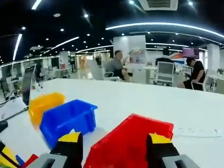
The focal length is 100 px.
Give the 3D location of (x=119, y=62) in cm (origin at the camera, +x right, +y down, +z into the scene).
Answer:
(22.1, -63.9, 272.1)

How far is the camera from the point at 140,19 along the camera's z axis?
2780 mm

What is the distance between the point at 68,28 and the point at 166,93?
13.555 feet

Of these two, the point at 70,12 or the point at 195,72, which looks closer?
the point at 195,72

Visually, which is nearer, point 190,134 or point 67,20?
point 190,134

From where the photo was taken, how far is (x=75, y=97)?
575mm

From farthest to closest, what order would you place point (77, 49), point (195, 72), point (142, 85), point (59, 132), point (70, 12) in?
point (77, 49), point (70, 12), point (195, 72), point (142, 85), point (59, 132)

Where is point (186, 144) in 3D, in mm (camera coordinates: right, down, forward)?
(209, 166, 165)

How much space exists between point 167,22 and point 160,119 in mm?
3766

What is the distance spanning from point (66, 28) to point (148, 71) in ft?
11.802

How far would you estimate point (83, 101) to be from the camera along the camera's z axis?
31.5 centimetres

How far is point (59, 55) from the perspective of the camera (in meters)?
4.631

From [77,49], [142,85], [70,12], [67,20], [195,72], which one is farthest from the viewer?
[77,49]

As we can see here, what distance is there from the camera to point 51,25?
2578 mm

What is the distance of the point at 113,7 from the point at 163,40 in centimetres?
331.3

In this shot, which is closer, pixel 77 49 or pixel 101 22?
pixel 101 22

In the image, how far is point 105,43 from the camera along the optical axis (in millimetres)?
4715

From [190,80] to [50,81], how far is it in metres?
2.712

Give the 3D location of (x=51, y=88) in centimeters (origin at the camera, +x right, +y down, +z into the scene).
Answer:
(-60.9, 3.5, 82.9)

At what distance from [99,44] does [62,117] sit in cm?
495.8

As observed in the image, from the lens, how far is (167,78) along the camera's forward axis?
7.009ft

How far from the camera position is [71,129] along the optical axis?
0.207 metres

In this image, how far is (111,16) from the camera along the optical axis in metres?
2.694
